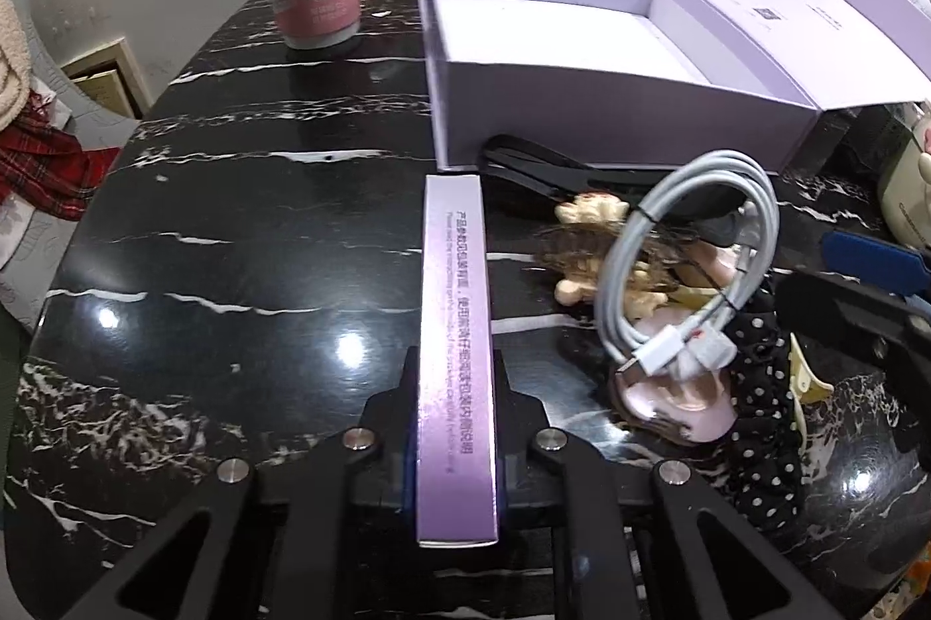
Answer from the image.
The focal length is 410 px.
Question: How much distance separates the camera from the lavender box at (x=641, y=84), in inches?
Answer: Approximately 5.7 inches.

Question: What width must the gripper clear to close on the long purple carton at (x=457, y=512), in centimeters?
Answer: Around 1.4 centimeters across.

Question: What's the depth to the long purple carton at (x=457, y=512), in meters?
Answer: About 0.063 meters.

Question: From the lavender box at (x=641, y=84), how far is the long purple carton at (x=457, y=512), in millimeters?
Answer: Around 164 millimeters, point to point.

